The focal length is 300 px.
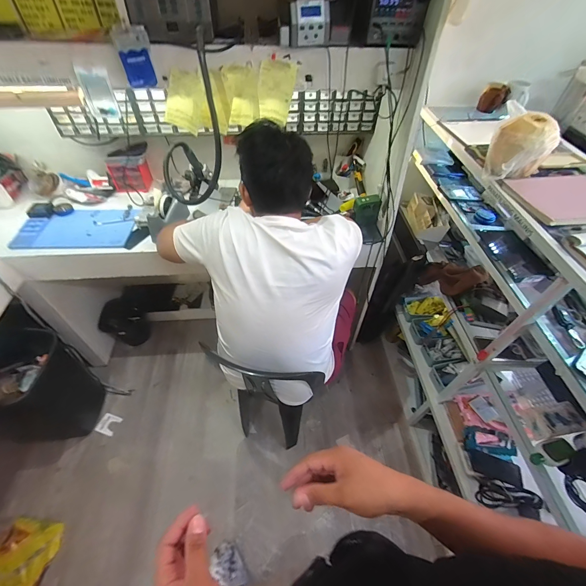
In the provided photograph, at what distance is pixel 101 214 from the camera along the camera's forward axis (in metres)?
1.157

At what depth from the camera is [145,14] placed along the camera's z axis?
72.4cm

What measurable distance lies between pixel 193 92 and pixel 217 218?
37.2cm

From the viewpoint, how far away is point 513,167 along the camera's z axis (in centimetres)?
84.1

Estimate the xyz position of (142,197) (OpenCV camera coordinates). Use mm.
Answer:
(-622, -396, 1249)

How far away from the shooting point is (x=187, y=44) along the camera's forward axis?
2.523ft

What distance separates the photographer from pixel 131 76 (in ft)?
2.640

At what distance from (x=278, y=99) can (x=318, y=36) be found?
7.07 inches

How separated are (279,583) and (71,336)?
4.368 feet

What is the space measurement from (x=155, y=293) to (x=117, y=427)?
75.0cm

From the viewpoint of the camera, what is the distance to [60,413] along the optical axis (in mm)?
1350

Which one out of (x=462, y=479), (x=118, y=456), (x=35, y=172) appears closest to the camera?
(x=462, y=479)

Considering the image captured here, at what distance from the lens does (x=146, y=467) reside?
1.323 meters

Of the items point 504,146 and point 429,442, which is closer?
point 504,146

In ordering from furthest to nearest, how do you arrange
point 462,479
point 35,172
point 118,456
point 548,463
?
point 118,456 > point 35,172 > point 462,479 > point 548,463

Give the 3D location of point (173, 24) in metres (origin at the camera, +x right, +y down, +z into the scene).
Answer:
(-0.294, -0.660, 0.741)

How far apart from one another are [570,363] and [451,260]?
68.8 cm

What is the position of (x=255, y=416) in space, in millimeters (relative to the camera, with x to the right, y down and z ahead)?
(-175, 580, 1416)

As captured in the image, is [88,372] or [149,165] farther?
[88,372]

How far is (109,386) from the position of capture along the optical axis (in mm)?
1540

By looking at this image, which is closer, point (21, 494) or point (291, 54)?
point (291, 54)

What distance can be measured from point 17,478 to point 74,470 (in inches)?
8.07

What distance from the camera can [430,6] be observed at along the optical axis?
2.468ft
